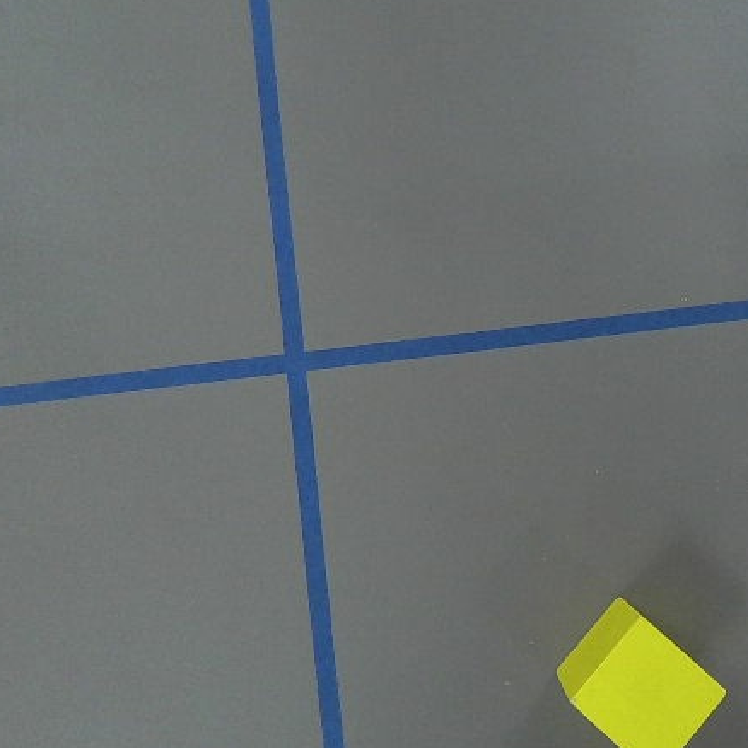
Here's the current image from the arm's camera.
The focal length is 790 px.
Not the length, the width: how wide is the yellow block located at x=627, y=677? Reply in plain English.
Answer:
The yellow block located at x=627, y=677 has a width of 0.065 m.
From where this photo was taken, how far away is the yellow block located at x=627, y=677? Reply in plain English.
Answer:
The yellow block located at x=627, y=677 appears at a camera distance of 0.349 m.
